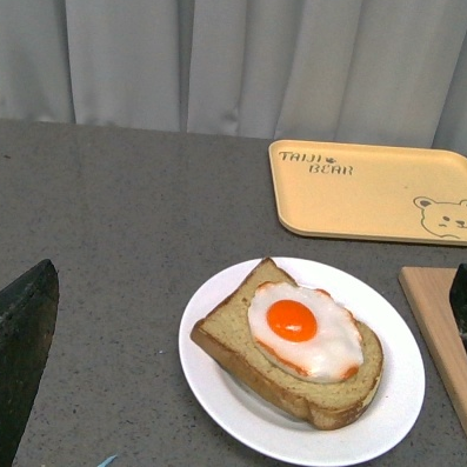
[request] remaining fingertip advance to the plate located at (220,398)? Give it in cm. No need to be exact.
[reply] approximately 14 centimeters
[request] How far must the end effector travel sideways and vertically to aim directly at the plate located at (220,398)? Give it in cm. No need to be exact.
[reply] 0 centimeters left, then 24 centimeters down
